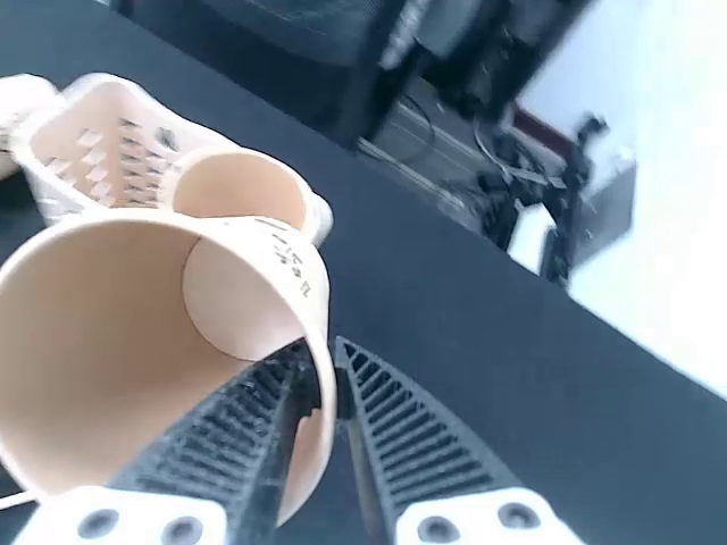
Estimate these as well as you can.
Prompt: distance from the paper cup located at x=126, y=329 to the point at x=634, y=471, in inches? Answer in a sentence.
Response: The vector from the paper cup located at x=126, y=329 to the point at x=634, y=471 has a length of 17.7 in.

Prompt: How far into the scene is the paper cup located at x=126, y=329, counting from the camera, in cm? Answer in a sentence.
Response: The paper cup located at x=126, y=329 lies at roughly 16.2 cm from the camera.

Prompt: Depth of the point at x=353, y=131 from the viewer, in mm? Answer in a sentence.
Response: The point at x=353, y=131 has a depth from the camera of 859 mm.

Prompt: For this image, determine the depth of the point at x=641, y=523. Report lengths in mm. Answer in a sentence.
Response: The estimated depth of the point at x=641, y=523 from the camera is 425 mm.

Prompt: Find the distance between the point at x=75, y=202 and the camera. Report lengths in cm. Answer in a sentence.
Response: The camera is separated from the point at x=75, y=202 by 26.3 cm.

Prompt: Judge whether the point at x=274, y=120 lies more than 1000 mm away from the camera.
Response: no

